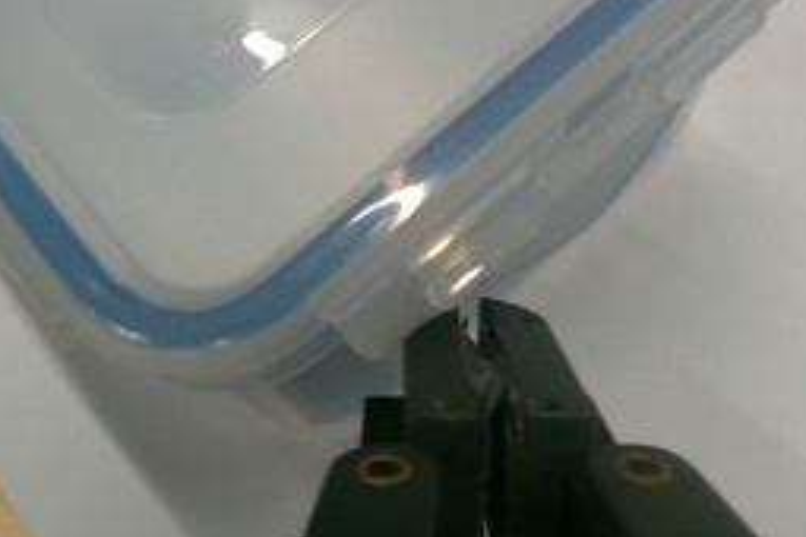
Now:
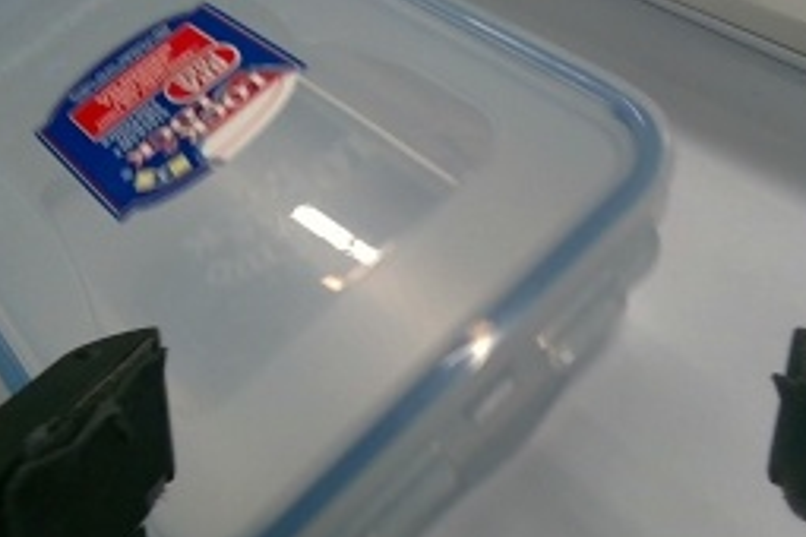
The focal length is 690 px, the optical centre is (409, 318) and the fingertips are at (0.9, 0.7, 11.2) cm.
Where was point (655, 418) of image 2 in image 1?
[718, 230]
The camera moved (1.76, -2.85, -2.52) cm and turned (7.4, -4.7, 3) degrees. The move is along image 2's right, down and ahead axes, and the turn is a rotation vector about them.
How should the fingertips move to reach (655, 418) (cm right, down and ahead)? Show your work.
Match in image 1: (718, 230)
Lens distortion: small
With the camera's turn undone = (718, 230) rotated by (-7.4, 4.7, -3) degrees = (782, 300)
Disparity in x = 782 - 655 = 127 px
Pixels from centre = 782 - 409 = 373 px
Depth = (focal length * move right - pixels from centre * move ahead) / disparity = (690 * 1.76 - 373 * (-2.52)) / 127 = (1214.4 - (-939.96)) / 127 = 2154.36 / 127 = 17.0 cm
Right of the camera = (x - centre x) * depth / focal length = (655 - 409) * 17.0 / 690 = 6.1 cm
Down from the camera = (y - centre y) * depth / focal length = (418 - 318) * 17.0 / 690 = 2.5 cm
Offset = (right, down, depth) - fingertips = (6.1, 2.5, 17.0) - (0.9, 0.7, 11.2) = (5.2, 1.8, 5.8) cm
Is that point where the fingertips would close? no
